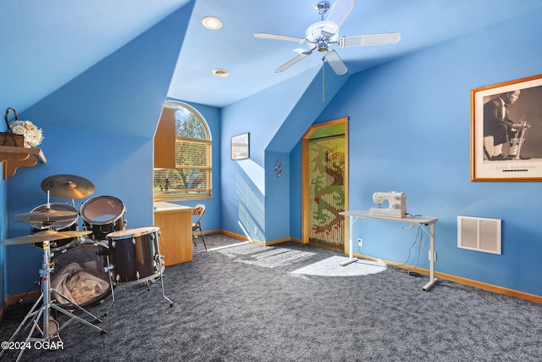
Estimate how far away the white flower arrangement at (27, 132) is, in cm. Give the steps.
Endpoints: (14, 120), (39, 145)
True size ≈ 28.7 cm
Size in pixels = √((39 − 14)² + (145 − 120)²) = 35 px
Focal length ≈ 260 px
Distance from the camera = focal length × true size / size in pixels = 260 × 28.7 / 35 = 213.2 cm
